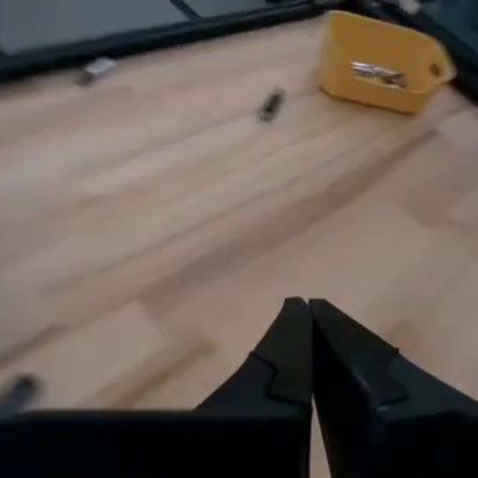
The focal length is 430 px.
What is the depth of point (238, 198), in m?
0.38
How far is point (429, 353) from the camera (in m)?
0.34
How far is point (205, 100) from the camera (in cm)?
45.2
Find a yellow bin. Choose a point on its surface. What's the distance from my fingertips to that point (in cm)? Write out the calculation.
Where the fingertips would meet: pixel (308, 318), depth ~ 11.0 cm
Yellow bin: pixel (385, 67), depth ~ 56.4 cm
Ahead = object depth - fingertip depth = 56.4 - 11.0 = 45.4 cm
Right of the fingertips ~ 14.5 cm
Down from the fingertips ~ -25.1 cm
Straight-line distance = sqrt(ahead**2 + right**2 + down**2) = sqrt(45.4**2 + 14.5**2 + (-25.1)**2) = 53.9 cm
